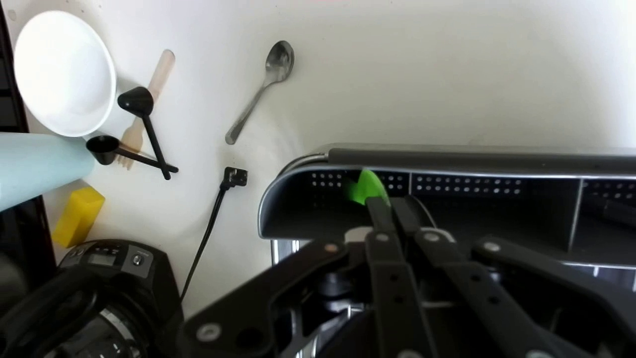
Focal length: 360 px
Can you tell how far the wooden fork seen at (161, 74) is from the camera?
Somewhere near 425 millimeters.

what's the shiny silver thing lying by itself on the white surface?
a metal spoon

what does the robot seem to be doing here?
putting utensils in a holder

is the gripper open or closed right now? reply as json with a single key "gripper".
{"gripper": "closed"}

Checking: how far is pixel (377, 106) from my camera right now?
Around 371 millimeters.

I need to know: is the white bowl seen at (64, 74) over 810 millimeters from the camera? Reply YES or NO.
NO.

